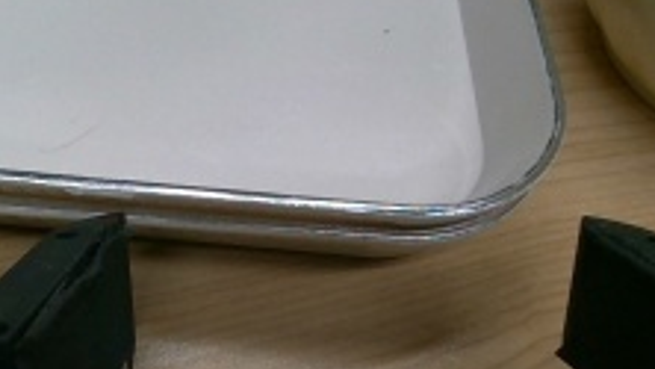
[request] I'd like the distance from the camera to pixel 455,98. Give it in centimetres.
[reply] 14.2 centimetres.
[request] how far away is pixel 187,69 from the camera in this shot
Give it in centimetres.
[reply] 13.5 centimetres.
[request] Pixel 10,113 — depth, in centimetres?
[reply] 12.1 centimetres.
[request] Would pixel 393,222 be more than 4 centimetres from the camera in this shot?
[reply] Yes.
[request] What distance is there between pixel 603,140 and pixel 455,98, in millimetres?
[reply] 38 millimetres.
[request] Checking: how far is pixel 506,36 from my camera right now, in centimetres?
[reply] 13.8 centimetres.
